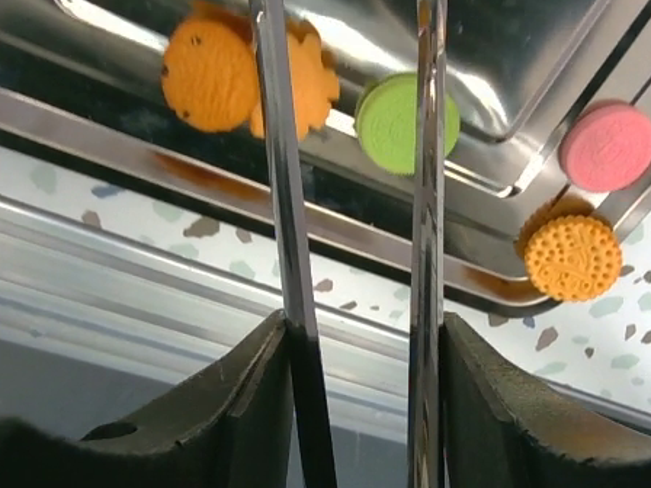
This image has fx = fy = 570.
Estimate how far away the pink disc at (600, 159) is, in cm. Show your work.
True size: about 4.4 cm
Edges: (580, 188), (637, 109)
Size in the image = sqrt((637 - 580)^2 + (188 - 109)^2) = 97 px
Distance = focal length * true size / size in the image = 570 * 4.4 / 97 = 25.9 cm
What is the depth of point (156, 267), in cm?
29.3
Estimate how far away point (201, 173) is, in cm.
26.1
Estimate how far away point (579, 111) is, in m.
0.264
